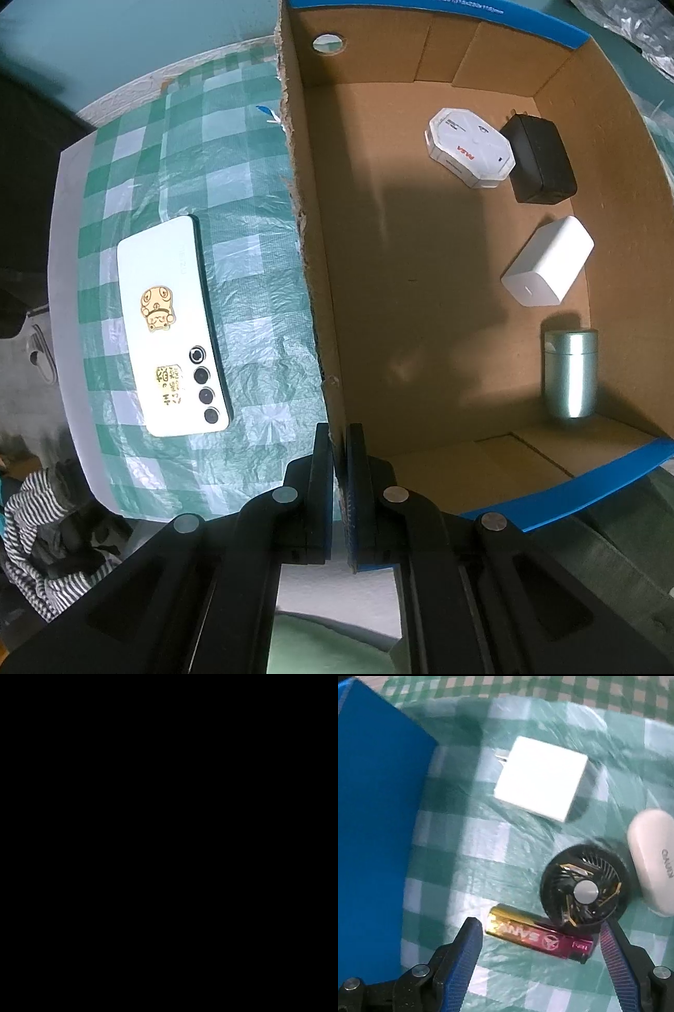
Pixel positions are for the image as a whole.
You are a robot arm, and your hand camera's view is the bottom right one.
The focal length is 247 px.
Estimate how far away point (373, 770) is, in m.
0.127
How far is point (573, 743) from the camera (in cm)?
17.4
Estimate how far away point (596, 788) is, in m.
0.174
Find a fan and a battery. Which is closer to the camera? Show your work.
Fan: at (585, 891), depth ~ 15.0 cm
Battery: at (541, 937), depth ~ 17.1 cm
Depths: 15.0 < 17.1
Answer: fan
